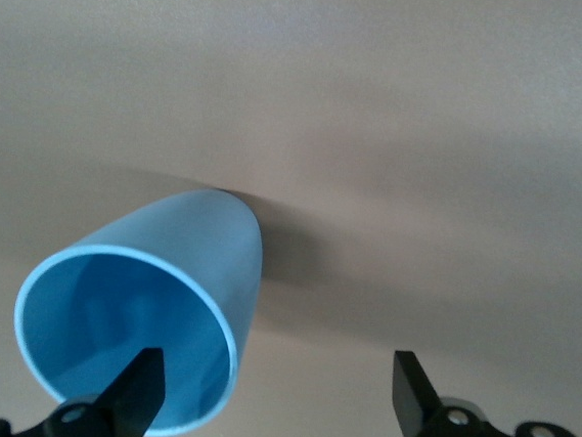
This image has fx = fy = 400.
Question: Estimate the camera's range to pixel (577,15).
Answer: Roughly 16.9cm

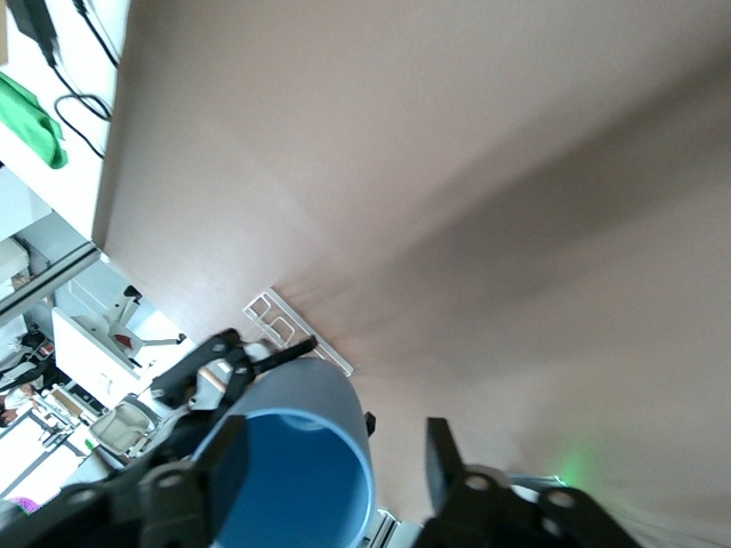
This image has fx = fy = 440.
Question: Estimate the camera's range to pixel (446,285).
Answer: Roughly 55.9cm

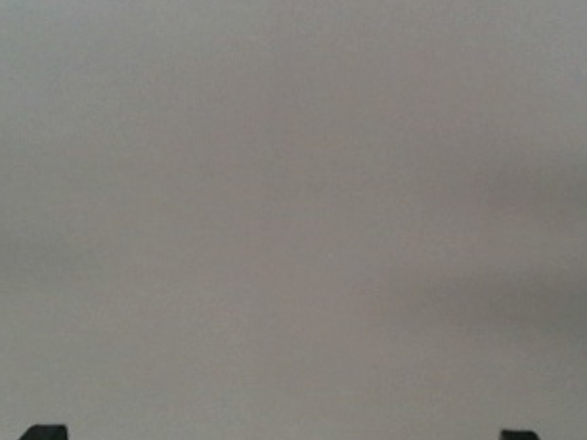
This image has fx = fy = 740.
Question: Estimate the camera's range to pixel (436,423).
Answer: Roughly 56.6cm

